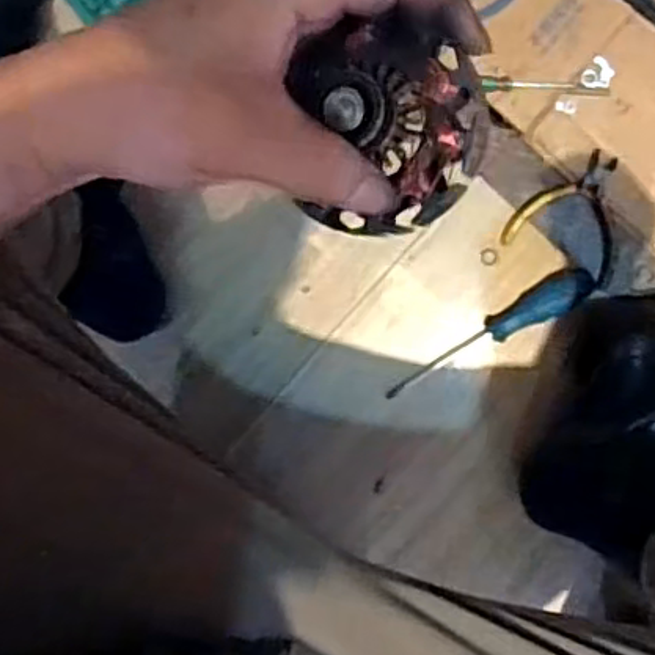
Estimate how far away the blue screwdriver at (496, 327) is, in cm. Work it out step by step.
Edges: (390, 400), (581, 267)
Actual size across the view ≈ 19.5 cm
Apparent size = √((581 − 390)² + (400 − 267)²) = 233 px
Focal length ≈ 900 px
Distance from the camera = focal length × actual size ÷ apparent size = 900 × 19.5 ÷ 233 = 75.3 cm
